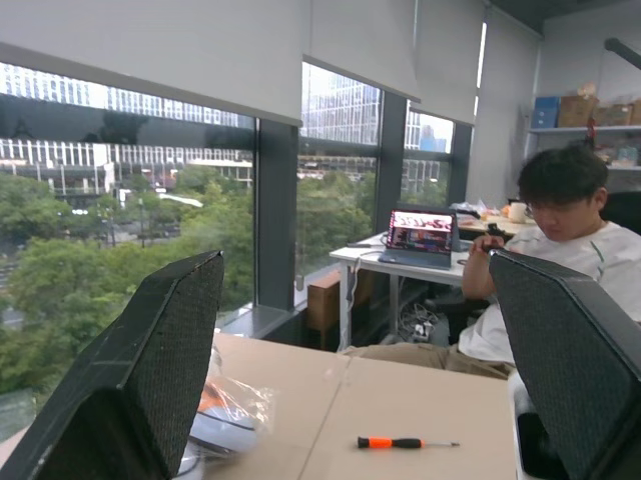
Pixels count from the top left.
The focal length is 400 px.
(1) If I'm looking through this camera, how far away is point (412,231) in inches? Number only.
Solution: 59.1
(2) Estimate depth: point (183,412). Give it in inches. Number only.
Solution: 2.9
(3) What's the camera depth reading for point (92,59) in inches? Number only.
Solution: 27.9
(4) What is the Euclidean distance between point (235,388) and point (183,412) in inches? Number only.
Solution: 17.5
(5) camera to point (546,236) distance pls
Give it in inches. Number only.
Solution: 43.2
(6) Point (235,388) is how far from the camera in inches? Number only.
Solution: 19.2
(7) between point (21,127) and point (268,393) which is further from camera
Solution: point (21,127)
